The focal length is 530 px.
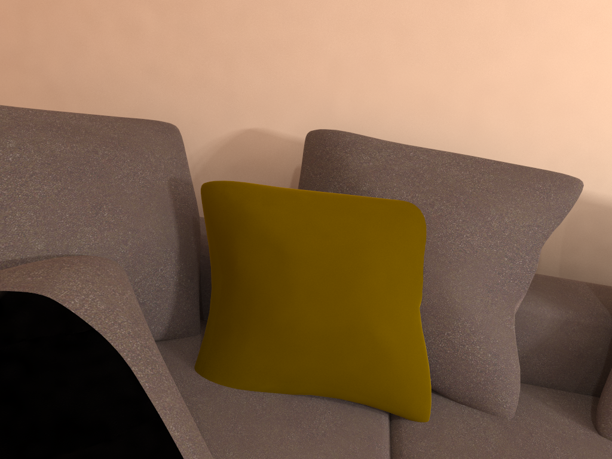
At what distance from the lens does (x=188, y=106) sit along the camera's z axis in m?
1.80

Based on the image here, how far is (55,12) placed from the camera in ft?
5.78

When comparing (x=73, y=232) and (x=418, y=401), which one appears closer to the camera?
(x=73, y=232)

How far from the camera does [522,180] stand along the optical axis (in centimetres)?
138

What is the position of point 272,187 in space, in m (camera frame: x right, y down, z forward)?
(-0.08, -0.10, 1.28)

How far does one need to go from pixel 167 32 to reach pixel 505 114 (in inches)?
44.1

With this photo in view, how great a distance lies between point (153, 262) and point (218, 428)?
0.42 metres

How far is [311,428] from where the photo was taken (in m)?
1.11

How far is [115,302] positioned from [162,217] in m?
0.37

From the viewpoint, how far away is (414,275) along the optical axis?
1253 mm

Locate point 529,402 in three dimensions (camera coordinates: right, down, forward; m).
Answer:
(0.56, 0.44, 1.33)

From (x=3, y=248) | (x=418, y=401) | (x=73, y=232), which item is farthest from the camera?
(x=418, y=401)

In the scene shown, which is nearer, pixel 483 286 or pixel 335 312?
pixel 335 312

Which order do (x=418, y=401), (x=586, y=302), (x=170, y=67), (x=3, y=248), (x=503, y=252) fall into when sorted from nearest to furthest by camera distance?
(x=3, y=248) → (x=418, y=401) → (x=503, y=252) → (x=586, y=302) → (x=170, y=67)

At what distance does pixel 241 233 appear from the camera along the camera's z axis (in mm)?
1216

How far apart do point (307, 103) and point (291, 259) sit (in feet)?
2.45

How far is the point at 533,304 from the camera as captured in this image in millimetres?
1397

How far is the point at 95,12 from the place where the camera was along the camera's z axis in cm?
174

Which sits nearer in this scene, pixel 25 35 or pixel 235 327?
pixel 235 327

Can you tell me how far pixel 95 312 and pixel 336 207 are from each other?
1.96 ft

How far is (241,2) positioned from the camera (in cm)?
167

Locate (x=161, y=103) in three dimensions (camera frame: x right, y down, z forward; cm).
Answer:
(-49, -43, 181)

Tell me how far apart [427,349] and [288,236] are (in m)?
0.44
